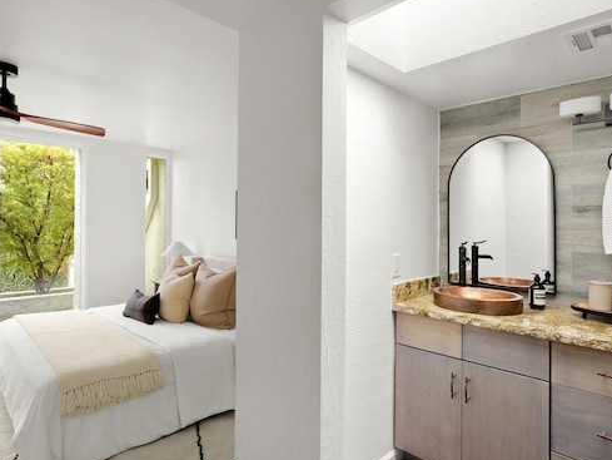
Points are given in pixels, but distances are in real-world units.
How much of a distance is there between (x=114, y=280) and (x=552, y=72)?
5.11 metres

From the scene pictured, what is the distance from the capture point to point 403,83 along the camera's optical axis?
2267mm

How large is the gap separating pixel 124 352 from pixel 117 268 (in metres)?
2.86

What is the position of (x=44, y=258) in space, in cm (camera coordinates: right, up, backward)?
(-308, -34, -476)

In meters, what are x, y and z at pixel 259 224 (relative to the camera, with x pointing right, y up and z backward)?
(-0.19, 0.02, -1.65)

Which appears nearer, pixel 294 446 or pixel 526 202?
pixel 294 446

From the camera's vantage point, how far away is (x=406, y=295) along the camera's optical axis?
95.1 inches

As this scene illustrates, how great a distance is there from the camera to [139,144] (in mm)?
5326

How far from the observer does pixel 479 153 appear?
2580 mm

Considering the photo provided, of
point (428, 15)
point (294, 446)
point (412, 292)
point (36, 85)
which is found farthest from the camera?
point (36, 85)

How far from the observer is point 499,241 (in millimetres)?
2485

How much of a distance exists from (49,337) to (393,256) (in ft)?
8.33

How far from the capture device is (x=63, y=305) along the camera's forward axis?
4.92 m

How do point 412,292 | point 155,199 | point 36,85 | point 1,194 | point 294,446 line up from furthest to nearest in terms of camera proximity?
point 155,199 > point 1,194 > point 36,85 > point 412,292 > point 294,446

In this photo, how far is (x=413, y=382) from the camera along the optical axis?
2217 mm

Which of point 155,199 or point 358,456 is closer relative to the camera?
point 358,456

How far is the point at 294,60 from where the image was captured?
5.00 feet

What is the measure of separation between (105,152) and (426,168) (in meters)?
4.19

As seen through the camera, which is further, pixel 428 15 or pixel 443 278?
pixel 443 278

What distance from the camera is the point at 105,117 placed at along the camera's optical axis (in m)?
4.02

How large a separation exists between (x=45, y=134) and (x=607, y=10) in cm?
525

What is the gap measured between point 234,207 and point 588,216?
3.41 m

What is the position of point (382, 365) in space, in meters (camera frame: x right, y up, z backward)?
(0.44, -0.77, -2.23)
